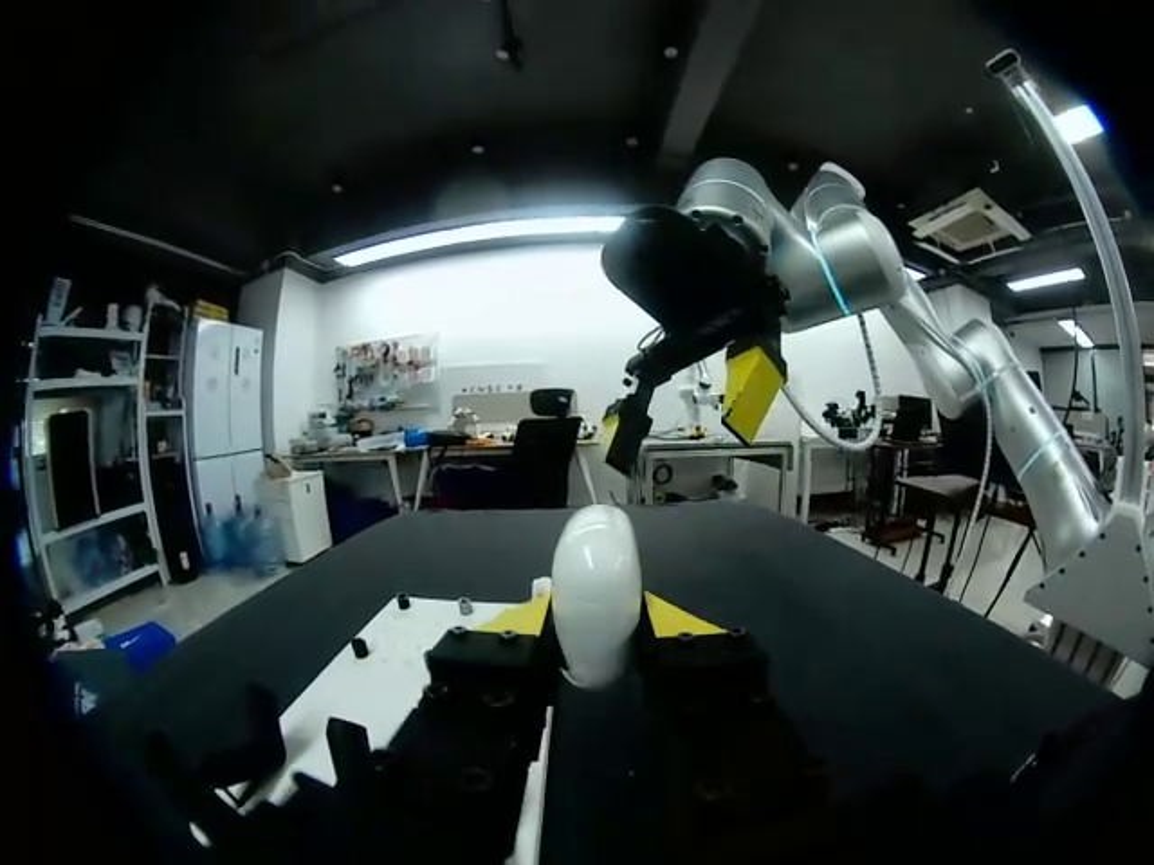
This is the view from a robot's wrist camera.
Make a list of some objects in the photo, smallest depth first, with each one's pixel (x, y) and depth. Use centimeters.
white board: [379, 692], 16.8 cm
white cabinet: [298, 501], 196.9 cm
black office chair: [538, 473], 209.8 cm
white desk: [778, 455], 236.3 cm
white desk: [343, 456], 244.1 cm
white desk: [808, 444], 265.4 cm
tool pegboard: [401, 372], 299.3 cm

